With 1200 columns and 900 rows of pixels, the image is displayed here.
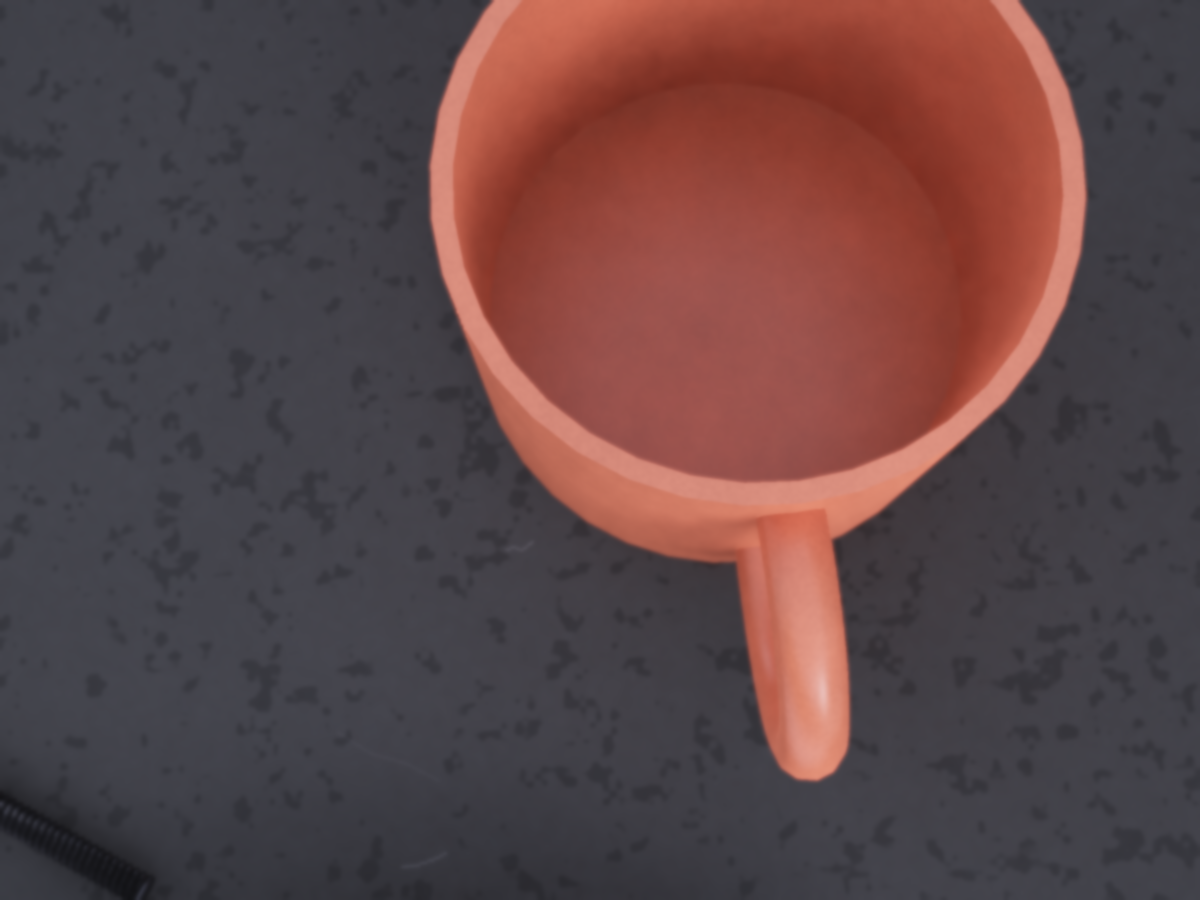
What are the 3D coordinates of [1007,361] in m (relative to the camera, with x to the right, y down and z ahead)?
(0.054, -0.012, 0.238)

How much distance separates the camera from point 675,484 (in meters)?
0.24

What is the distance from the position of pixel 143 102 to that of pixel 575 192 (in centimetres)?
8.1

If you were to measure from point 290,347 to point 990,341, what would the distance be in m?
0.12

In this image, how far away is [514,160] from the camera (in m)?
0.30

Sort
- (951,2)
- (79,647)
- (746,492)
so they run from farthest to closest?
(79,647) > (951,2) > (746,492)

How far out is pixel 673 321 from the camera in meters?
0.31

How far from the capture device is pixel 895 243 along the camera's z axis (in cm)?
31.6

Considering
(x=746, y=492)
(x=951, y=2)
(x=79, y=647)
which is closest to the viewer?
(x=746, y=492)

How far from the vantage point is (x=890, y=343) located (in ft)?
1.03

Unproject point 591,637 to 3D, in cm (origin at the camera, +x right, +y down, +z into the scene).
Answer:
(-0.1, 3.2, 30.9)

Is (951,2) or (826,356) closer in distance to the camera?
(951,2)

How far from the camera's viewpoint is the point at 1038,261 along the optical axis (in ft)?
0.83

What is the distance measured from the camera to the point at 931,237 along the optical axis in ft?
1.04

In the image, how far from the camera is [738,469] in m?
0.31

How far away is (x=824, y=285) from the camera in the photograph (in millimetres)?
315

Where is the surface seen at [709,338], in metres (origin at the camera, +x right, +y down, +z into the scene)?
(0.019, -0.019, 0.313)

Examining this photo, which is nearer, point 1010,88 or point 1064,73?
point 1010,88

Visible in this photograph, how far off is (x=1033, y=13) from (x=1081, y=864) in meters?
0.15

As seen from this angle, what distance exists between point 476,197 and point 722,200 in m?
0.06

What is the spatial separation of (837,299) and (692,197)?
3.1cm

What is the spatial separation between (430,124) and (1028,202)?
0.11 metres
